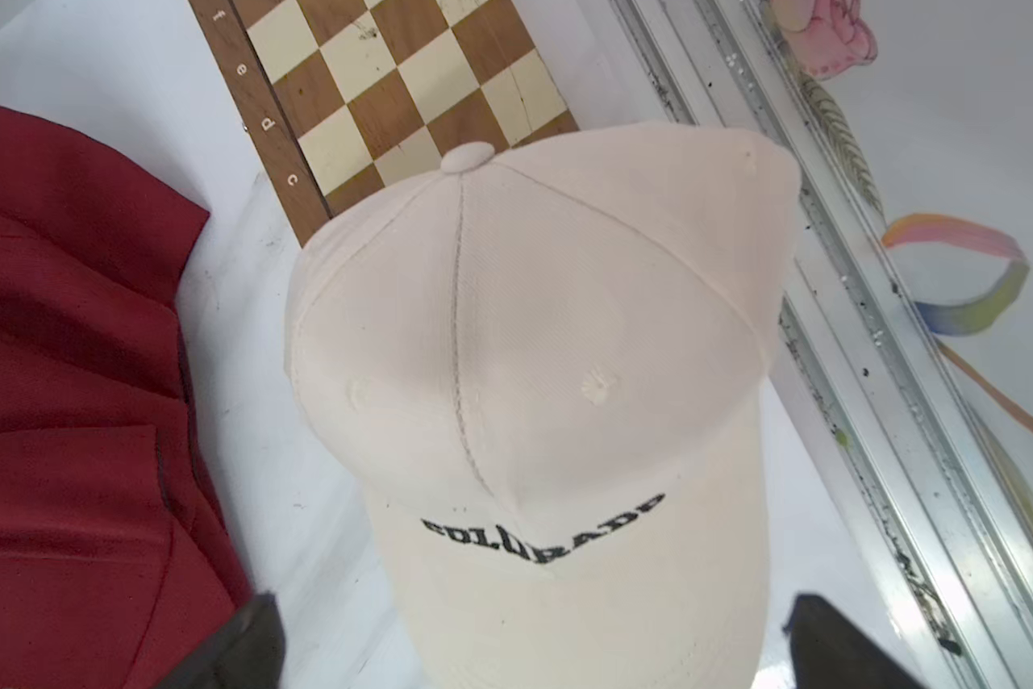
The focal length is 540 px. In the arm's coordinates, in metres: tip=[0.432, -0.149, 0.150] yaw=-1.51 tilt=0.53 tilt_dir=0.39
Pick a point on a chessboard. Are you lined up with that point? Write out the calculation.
Chessboard: at (376, 55)
Going straight down, the gripper lands at: (569, 540)
Error right in the picture ≈ -0.085 m
Error up in the picture ≈ 0.153 m
Picture right, in the arm's axes = (cos(yaw), sin(yaw)) = (cos(-1.51), sin(-1.51)) = (0.061, -0.998)
Picture up, in the arm's axes = (-sin(yaw), cos(yaw)) = (0.998, 0.061)
Move = error right × picture right + error up × picture up = -0.085 × (0.061, -0.998) + 0.153 × (0.998, 0.061) = (0.148, 0.094) m
New position = tip + move = (0.432, -0.149) + (0.148, 0.094) = (0.580, -0.055) m
Distance to move = √(0.148² + 0.094²) = 0.175 m
Lined up (within 0.02 m)? 0.175 ≥ 0.02, so no
